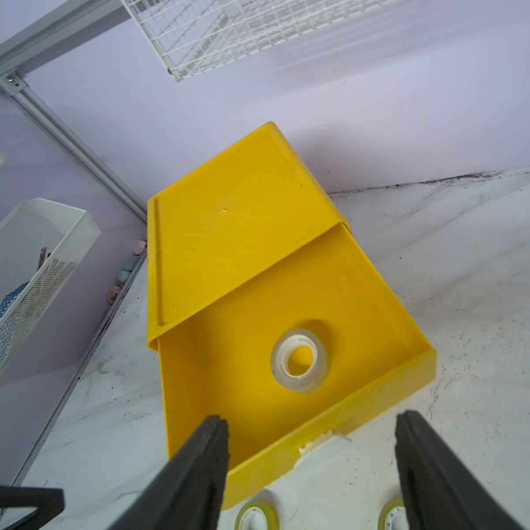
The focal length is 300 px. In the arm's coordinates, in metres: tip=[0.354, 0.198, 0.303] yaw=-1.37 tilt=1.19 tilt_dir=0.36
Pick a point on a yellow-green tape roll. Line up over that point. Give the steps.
Yellow-green tape roll: at (256, 512)
Where the gripper would land: (414, 495)
Gap right in the picture ≈ -0.176 m
Gap up in the picture ≈ -0.012 m
Picture right, in the arm's axes = (cos(yaw), sin(yaw)) = (cos(-1.37), sin(-1.37)) = (0.199, -0.980)
Picture up, in the arm's axes = (-sin(yaw), cos(yaw)) = (0.980, 0.199)
Move = gap right · picture right + gap up · picture up = -0.176 · (0.199, -0.980) + (-0.012) · (0.980, 0.199) = (-0.047, 0.170) m
Goal = tip + move = (0.354, 0.198) + (-0.047, 0.170) = (0.307, 0.368) m
Length of the move = √((-0.047)² + 0.170²) = 0.176 m
Lined up already (within 0.02 m)? 0.176 ≥ 0.02, so no
